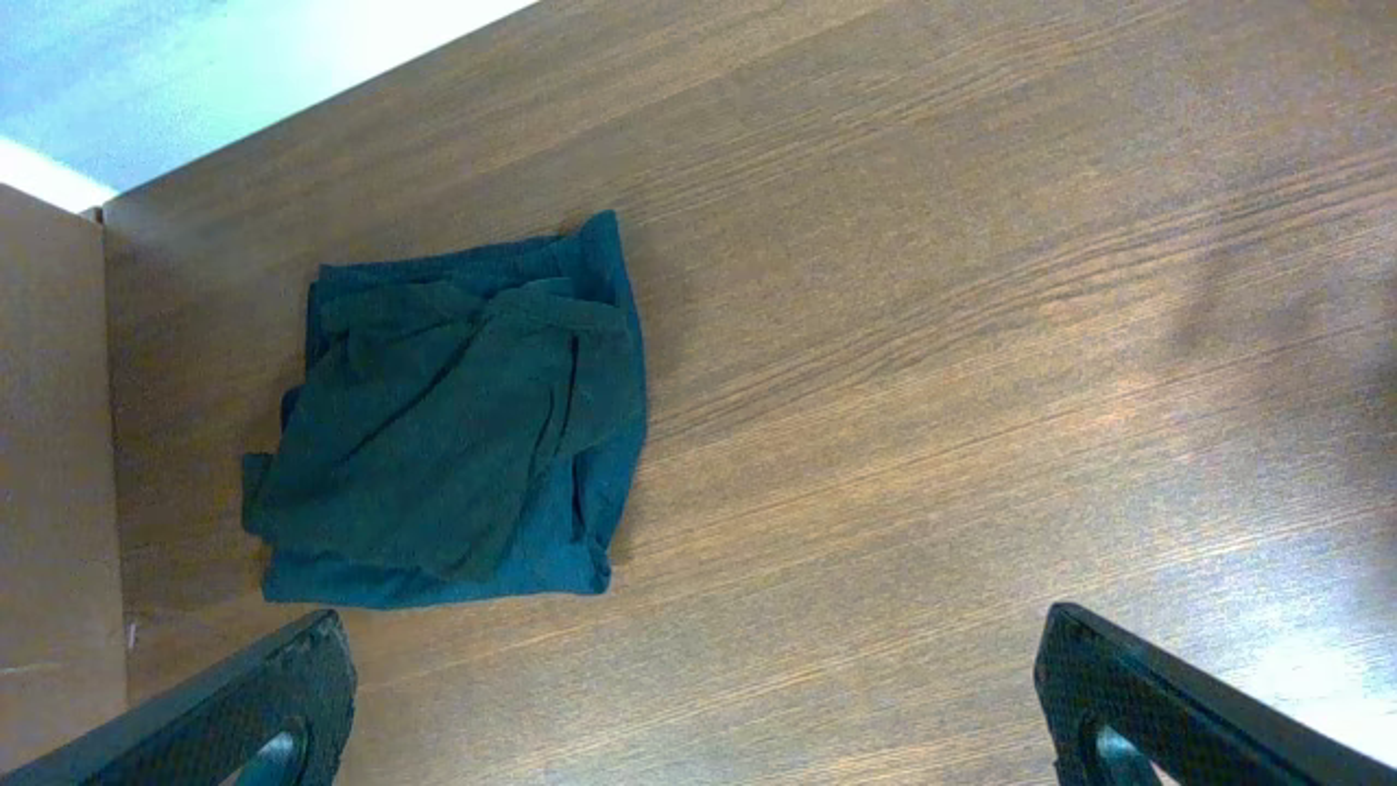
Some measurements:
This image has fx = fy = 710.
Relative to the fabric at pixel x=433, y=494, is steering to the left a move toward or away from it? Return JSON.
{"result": "toward"}
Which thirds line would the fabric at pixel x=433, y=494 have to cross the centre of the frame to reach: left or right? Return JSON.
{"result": "right"}
